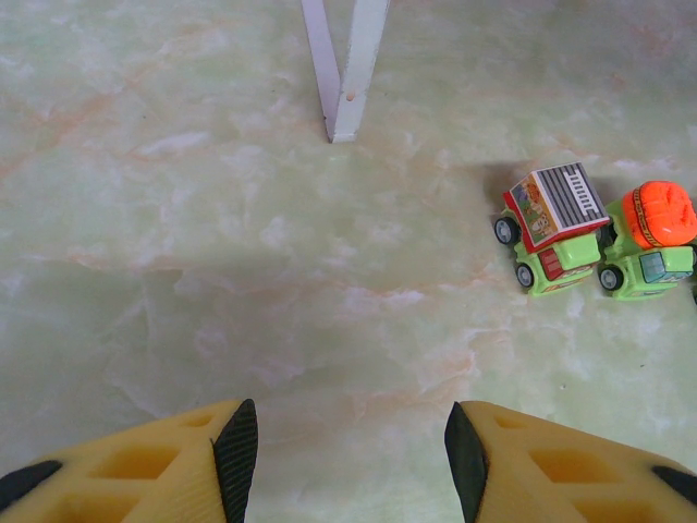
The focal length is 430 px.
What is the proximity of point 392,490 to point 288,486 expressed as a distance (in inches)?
1.56

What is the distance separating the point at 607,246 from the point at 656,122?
101 mm

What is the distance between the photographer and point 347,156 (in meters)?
0.206

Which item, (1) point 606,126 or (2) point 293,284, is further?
(1) point 606,126

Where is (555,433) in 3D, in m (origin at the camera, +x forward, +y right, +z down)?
(0.073, 0.036, 0.030)

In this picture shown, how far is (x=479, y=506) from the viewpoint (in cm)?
7.5

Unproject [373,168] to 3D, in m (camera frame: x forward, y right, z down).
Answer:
(0.206, 0.012, -0.045)

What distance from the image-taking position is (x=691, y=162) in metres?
0.242

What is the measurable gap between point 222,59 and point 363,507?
21.1 centimetres

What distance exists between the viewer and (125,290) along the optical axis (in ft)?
0.555

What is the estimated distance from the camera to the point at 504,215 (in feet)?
0.656

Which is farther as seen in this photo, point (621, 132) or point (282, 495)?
point (621, 132)

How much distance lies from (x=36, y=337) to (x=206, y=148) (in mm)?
102

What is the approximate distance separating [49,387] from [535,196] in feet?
0.659

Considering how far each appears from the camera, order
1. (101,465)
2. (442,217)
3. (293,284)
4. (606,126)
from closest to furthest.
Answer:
(101,465) < (293,284) < (442,217) < (606,126)

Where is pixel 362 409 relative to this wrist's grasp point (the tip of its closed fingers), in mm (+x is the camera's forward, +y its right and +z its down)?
(75, 4, 29)

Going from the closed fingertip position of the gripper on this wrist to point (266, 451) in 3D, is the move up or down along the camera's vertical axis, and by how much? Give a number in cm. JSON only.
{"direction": "down", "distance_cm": 4.1}

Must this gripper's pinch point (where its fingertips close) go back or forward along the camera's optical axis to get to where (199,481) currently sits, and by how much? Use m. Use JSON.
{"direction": "back", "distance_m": 0.033}

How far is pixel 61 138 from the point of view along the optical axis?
18.5 cm

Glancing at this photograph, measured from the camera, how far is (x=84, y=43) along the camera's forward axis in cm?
20.2

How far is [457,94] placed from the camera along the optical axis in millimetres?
229

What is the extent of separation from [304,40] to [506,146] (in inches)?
4.73

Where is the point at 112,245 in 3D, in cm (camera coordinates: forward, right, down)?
(17.4, -9.7, -0.6)

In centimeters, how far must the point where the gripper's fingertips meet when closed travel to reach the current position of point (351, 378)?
8.0

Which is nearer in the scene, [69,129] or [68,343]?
[68,343]

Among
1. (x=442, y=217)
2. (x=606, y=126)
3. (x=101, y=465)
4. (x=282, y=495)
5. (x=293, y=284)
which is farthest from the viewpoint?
(x=606, y=126)

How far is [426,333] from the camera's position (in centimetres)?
18.4
